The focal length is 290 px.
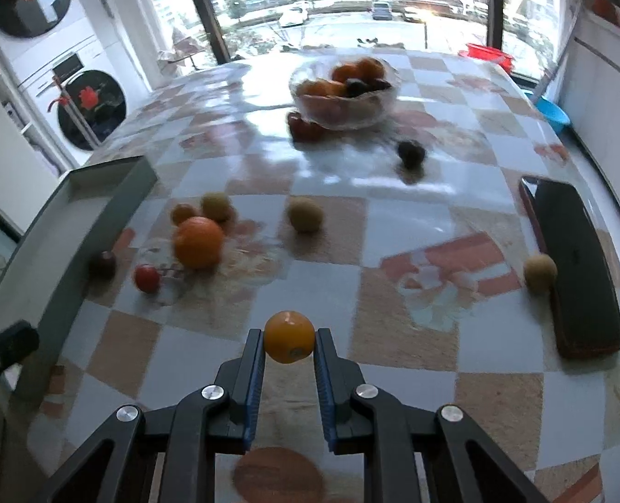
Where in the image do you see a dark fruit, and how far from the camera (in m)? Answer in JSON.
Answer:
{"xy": [411, 154], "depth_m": 0.223}

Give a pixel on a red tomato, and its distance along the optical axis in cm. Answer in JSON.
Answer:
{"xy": [147, 277], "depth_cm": 19.1}

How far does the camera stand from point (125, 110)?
1300 millimetres

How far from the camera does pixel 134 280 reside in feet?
0.632

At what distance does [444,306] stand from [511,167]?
178 mm

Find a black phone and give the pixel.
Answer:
(572,266)

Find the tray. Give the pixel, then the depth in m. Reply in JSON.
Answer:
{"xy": [64, 257], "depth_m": 0.252}

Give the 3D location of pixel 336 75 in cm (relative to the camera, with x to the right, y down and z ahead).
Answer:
(3.6, -21.1, 29.2)

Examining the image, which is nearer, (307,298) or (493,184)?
(307,298)

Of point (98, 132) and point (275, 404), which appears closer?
point (275, 404)

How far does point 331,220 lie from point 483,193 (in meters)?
0.137

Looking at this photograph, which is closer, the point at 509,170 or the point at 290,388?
the point at 290,388

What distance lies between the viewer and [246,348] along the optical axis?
0.099 m

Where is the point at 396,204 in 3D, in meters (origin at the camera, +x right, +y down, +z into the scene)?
(0.069, -0.037, 0.215)

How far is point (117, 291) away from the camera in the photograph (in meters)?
0.210

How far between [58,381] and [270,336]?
23.1cm

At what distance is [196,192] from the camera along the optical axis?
265mm

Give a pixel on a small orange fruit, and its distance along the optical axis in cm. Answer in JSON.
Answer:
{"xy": [289, 336], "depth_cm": 11.0}

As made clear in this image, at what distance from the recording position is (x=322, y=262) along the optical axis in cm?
19.4

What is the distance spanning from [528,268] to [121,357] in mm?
301

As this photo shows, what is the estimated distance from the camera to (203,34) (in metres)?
1.320

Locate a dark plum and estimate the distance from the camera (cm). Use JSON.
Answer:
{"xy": [103, 264], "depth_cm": 21.0}

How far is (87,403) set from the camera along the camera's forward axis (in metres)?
0.149
